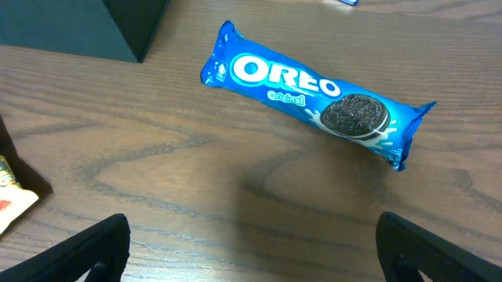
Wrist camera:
Question: Would someone who claims the blue Oreo pack lies right of the image centre be mistaken?
Answer: No

Question: If my eyes are on the yellow packet at x=18, y=198 and I'm where the camera is, should I glance right or left to spot the blue Oreo pack?
Answer: Right

Question: Would panning the wrist camera slightly right bring the yellow packet at x=18, y=198 nearer the image centre?
Answer: No

Question: Once the picture is rotated 180 degrees, which would have the smaller top-origin y pixel value, the yellow packet at x=18, y=198 or the blue Oreo pack?
Answer: The yellow packet

